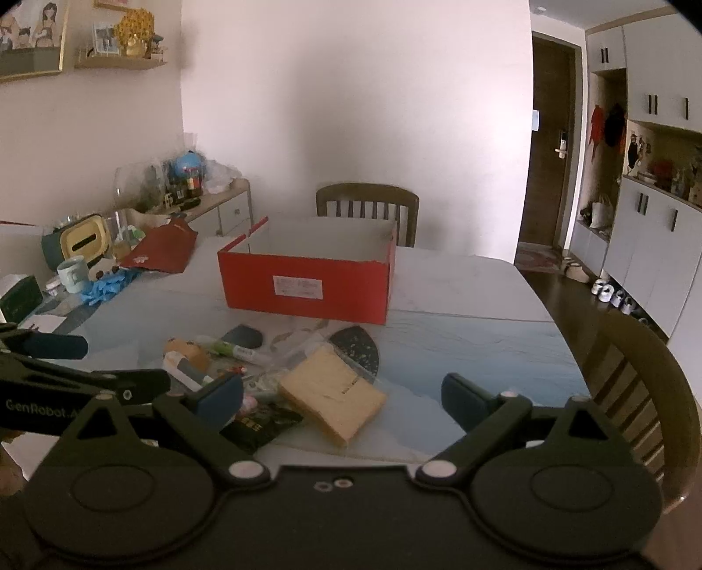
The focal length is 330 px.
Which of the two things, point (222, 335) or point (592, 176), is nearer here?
point (222, 335)

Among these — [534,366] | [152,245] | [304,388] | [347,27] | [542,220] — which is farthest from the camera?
[542,220]

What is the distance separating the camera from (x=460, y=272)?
2.213 feet

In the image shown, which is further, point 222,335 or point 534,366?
point 222,335

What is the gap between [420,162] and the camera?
1292mm

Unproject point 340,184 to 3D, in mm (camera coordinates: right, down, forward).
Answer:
(-19, -498, 1358)

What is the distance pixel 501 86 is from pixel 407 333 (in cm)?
122.9

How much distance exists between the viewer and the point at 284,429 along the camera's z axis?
1.071 ft

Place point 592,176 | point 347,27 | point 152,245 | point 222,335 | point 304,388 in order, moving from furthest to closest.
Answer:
point 592,176 > point 347,27 > point 152,245 > point 222,335 > point 304,388

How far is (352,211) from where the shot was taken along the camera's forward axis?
143.7 centimetres

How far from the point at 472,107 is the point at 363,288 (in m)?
1.134

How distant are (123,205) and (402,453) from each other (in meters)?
1.162

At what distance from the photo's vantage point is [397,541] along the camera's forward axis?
0.039 metres

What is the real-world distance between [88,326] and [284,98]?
47.39 inches

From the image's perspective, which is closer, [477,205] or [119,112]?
[119,112]

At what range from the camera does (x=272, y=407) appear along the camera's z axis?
0.345m

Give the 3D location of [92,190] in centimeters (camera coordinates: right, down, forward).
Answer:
(-87.9, -38.0, 83.8)

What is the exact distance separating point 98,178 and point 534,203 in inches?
131.20

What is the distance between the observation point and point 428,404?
370 mm

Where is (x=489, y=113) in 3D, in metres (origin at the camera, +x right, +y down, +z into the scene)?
(0.611, -0.786, 1.117)

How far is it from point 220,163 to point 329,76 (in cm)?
66.7

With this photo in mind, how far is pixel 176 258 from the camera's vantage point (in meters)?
0.723

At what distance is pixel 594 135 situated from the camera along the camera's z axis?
78.91 inches
